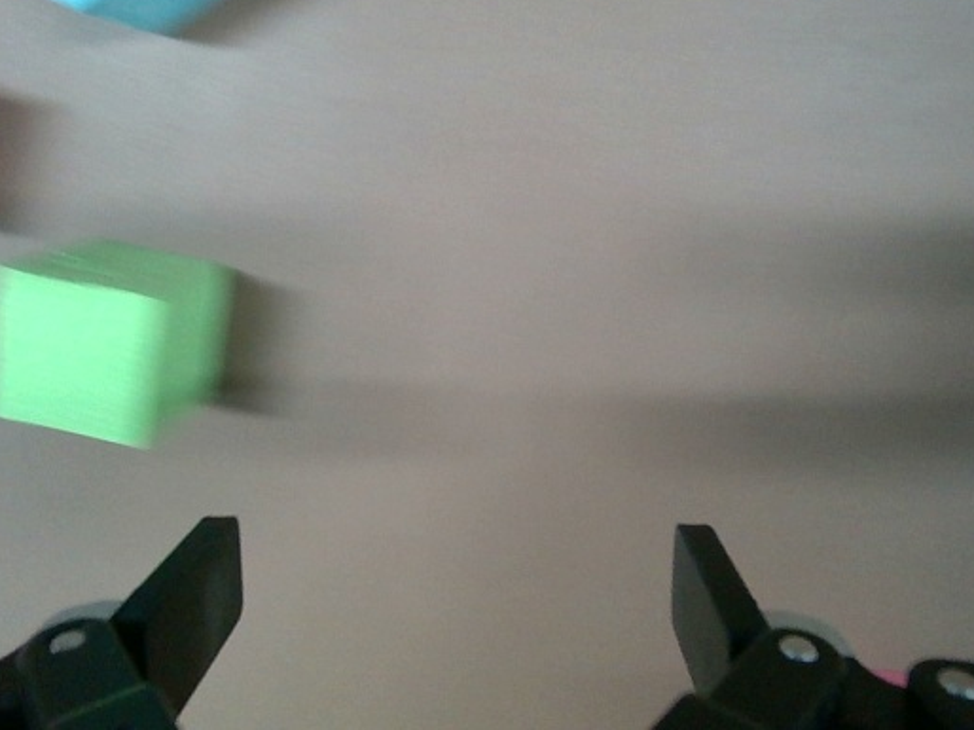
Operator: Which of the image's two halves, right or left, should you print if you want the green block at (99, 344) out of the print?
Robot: right
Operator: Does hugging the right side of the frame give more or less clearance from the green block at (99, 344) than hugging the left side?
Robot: more
